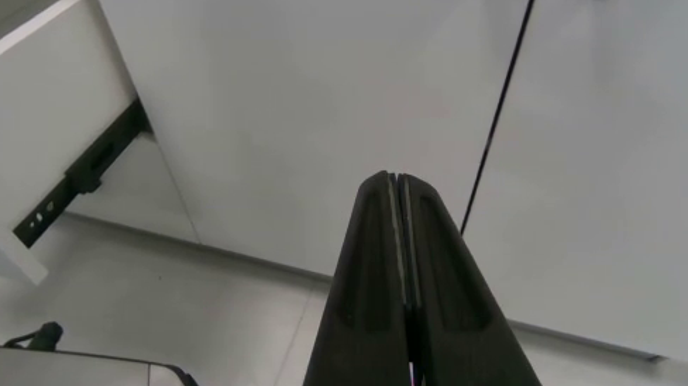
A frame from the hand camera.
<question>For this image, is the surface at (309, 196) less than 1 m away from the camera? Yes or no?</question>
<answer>yes</answer>
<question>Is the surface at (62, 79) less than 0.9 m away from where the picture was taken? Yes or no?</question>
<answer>yes</answer>
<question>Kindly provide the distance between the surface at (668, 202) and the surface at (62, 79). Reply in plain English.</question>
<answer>The distance is about 0.619 m.</answer>
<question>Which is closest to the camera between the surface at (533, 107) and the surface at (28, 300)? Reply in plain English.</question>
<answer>The surface at (533, 107).</answer>
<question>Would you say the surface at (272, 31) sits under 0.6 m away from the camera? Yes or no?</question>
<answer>yes</answer>
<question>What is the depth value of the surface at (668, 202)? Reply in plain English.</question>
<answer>Roughly 0.455 m from the viewpoint.</answer>
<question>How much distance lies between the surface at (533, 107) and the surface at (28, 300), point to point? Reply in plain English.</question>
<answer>Somewhere around 0.851 m.</answer>
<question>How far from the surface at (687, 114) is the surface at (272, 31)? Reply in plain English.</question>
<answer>About 0.370 m, straight-line.</answer>
